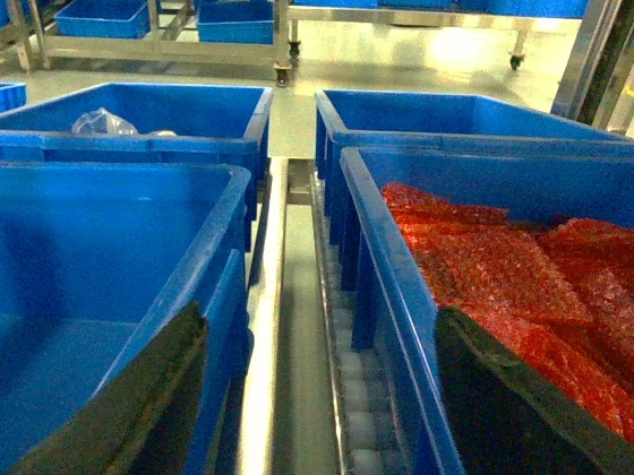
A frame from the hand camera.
end effector lateral offset to the box @ 57,239 (mm): left by 215
axial distance tip to the box @ 57,239 (mm): 260
